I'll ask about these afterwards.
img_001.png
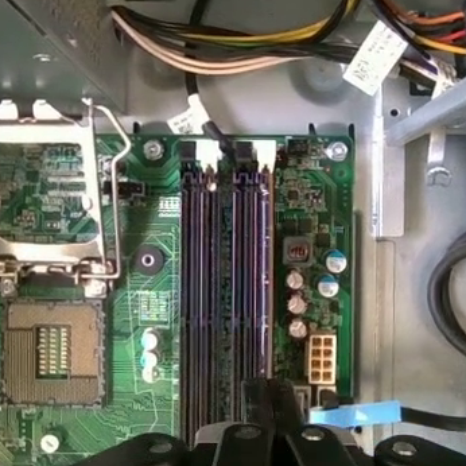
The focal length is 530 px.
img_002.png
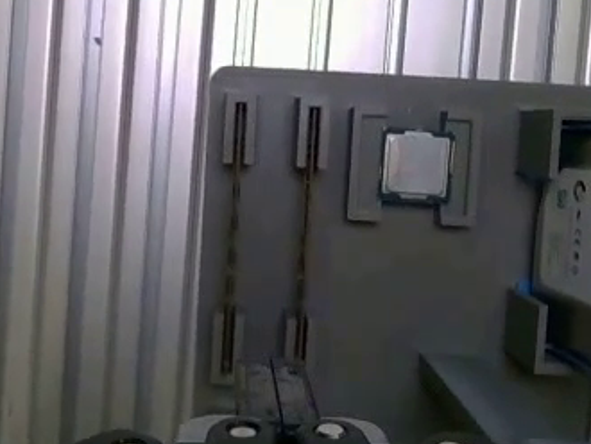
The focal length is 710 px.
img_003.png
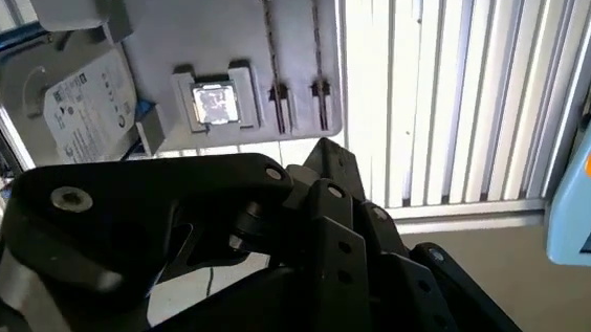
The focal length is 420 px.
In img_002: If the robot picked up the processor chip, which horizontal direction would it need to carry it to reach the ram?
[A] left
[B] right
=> A
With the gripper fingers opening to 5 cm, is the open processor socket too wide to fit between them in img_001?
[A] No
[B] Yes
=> A
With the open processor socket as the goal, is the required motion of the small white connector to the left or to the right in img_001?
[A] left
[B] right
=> A
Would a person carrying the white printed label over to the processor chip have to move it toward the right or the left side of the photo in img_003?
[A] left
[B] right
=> B
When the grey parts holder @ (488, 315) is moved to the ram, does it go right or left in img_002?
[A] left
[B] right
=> A
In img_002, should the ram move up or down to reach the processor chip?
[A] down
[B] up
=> B
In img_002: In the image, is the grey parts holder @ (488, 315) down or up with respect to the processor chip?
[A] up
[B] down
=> B
